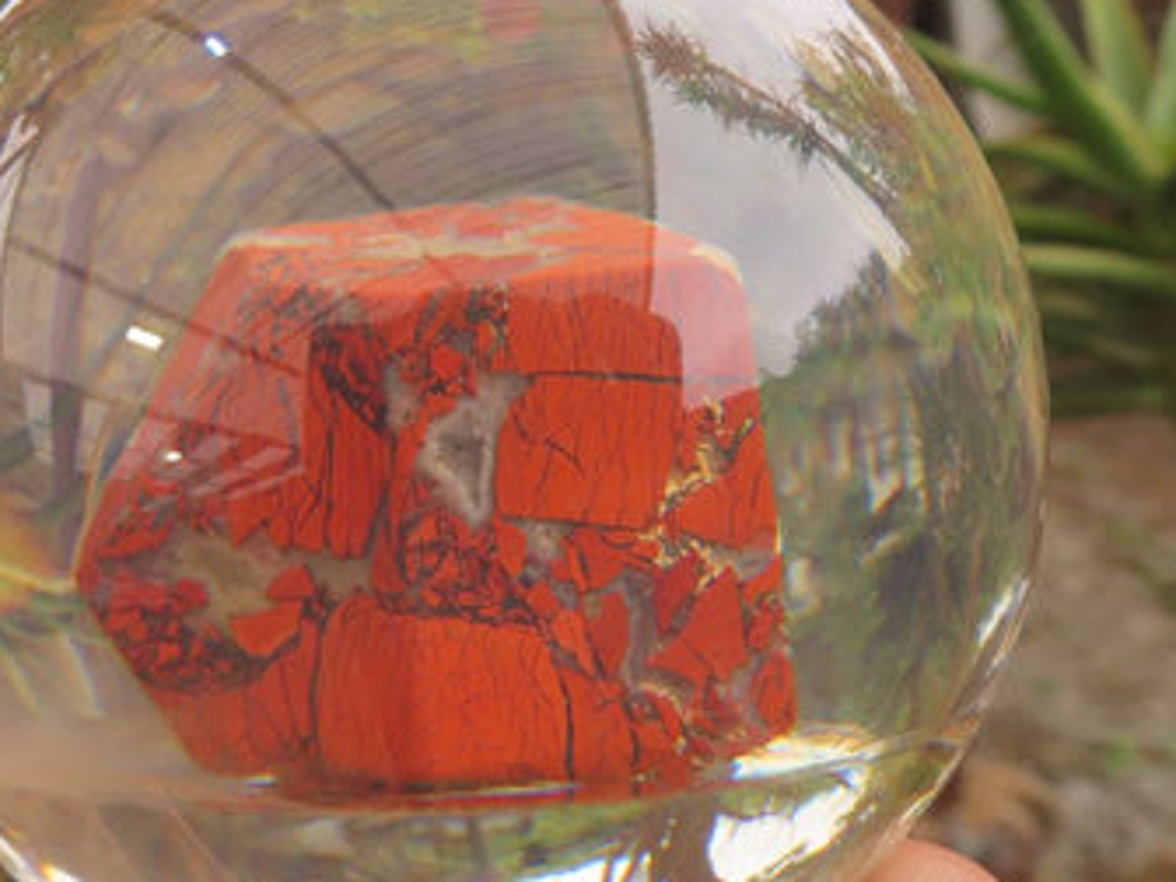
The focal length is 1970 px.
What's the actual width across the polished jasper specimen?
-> 2.8 cm
